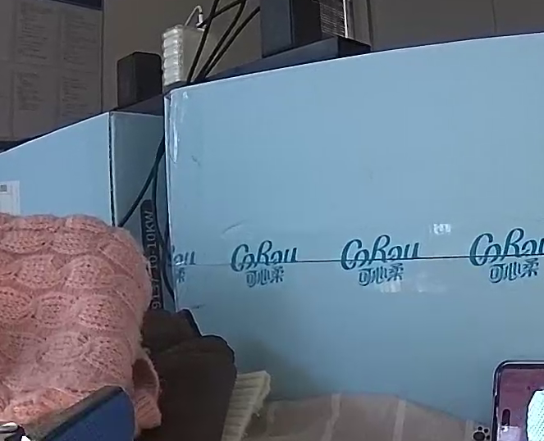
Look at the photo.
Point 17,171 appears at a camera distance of 67.9 cm.
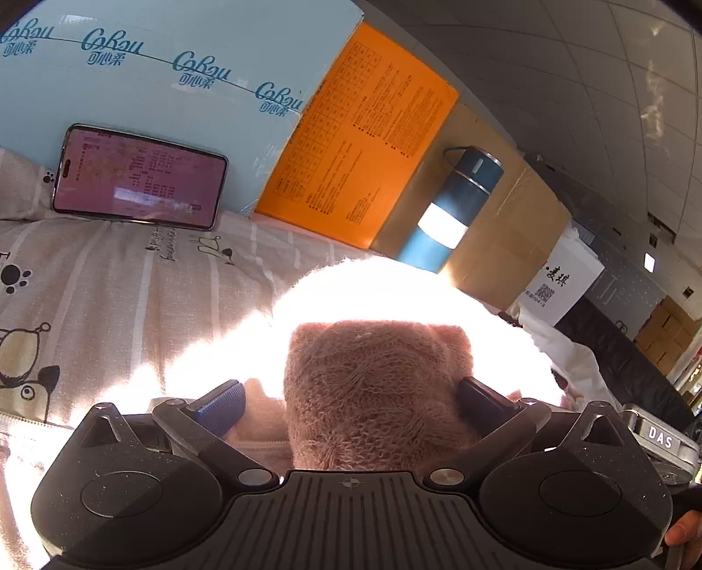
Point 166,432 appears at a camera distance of 7.7 cm.
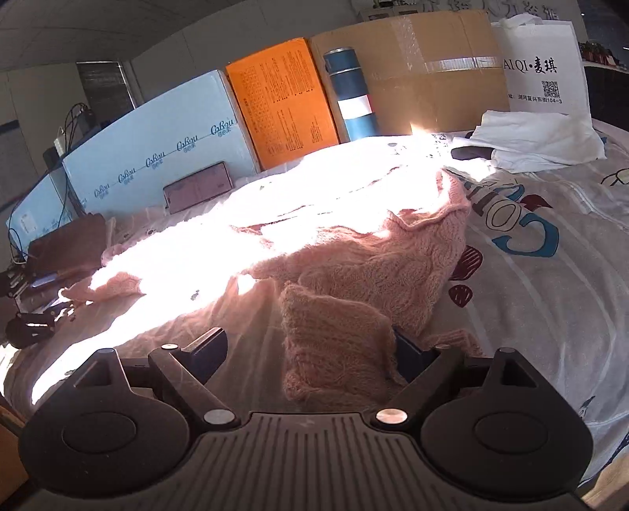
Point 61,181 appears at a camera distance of 59.1 cm.
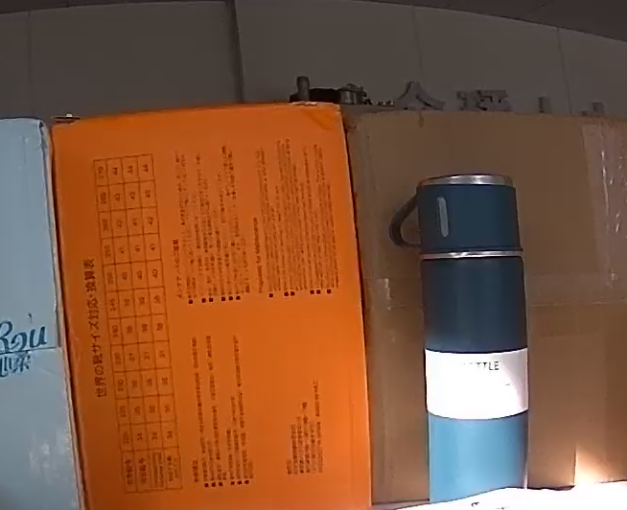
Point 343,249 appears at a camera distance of 48.3 cm.
